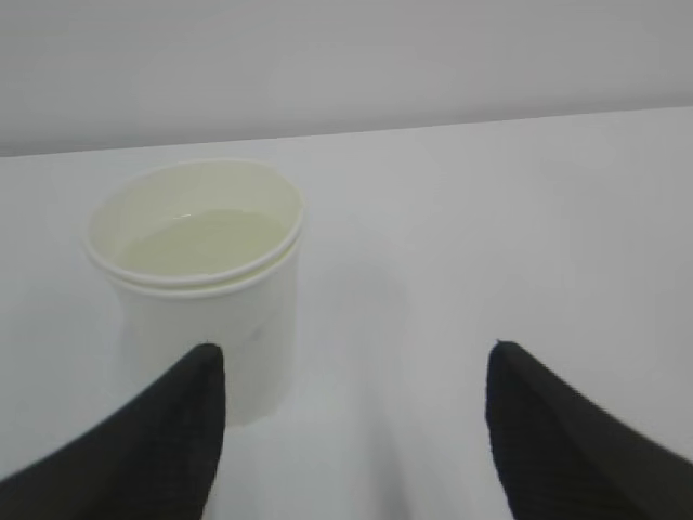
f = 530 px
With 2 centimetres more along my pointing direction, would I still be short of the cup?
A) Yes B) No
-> A
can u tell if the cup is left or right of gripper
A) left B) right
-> A
